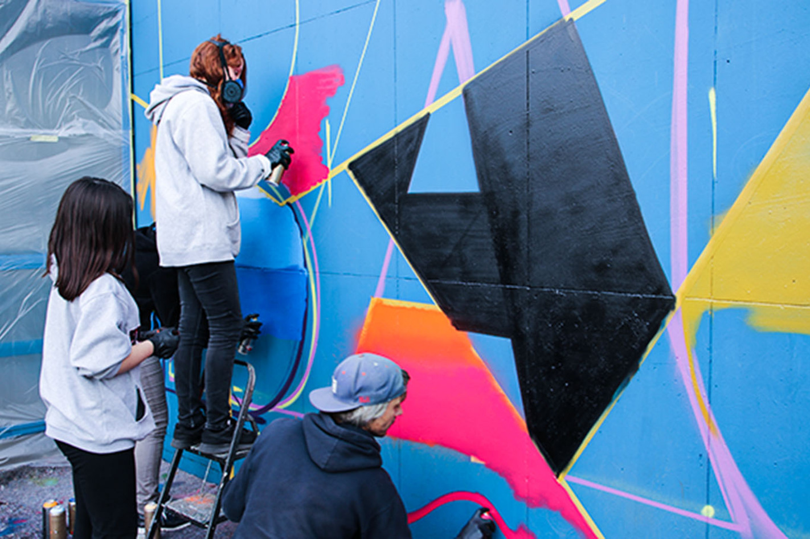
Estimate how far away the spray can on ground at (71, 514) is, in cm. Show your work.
Edge pixels: (71, 497), (71, 534)
Real span ≈ 19.8 cm
Apparent span = 534 − 497 = 37 px
Focal length ≈ 640 px
Distance = focal length × real span ÷ apparent span = 640 × 19.8 ÷ 37 = 342.5 cm
